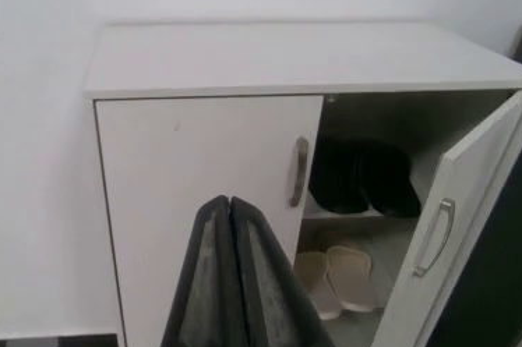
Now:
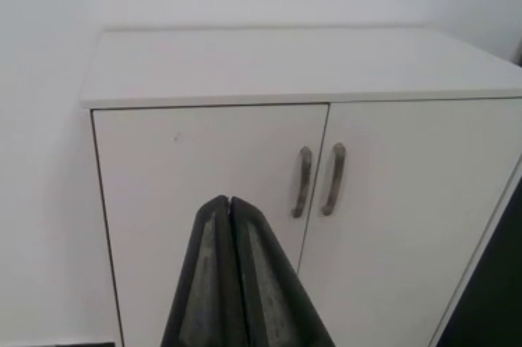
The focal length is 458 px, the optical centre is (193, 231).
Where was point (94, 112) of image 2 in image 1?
[96, 102]
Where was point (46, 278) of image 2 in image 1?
[48, 269]
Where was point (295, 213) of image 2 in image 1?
[292, 202]
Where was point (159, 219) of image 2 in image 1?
[159, 208]
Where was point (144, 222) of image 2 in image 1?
[144, 211]
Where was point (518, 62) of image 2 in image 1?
[511, 55]
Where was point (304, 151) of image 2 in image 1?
[301, 141]
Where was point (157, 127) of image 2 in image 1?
[157, 118]
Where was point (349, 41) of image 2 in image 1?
[345, 35]
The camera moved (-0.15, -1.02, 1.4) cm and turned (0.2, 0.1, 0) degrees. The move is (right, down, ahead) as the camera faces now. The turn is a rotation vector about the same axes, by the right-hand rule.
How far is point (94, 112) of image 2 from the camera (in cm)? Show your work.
In image 1: (96, 102)
Lens distortion: small
Corrected for the turn = (96, 102) rotated by (-0.2, -0.1, 0) degrees = (95, 104)
Shift in y = 104 − 112 = -8 px, too small to triangulate
Depth by eye ≈ 41.8 cm
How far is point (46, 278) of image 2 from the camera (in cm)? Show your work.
In image 1: (48, 269)
Lens distortion: small
Corrected for the turn = (48, 269) rotated by (-0.2, -0.1, 0) degrees = (47, 271)
Shift in y = 271 − 278 = -7 px, too small to triangulate
Depth by eye ≈ 85.0 cm
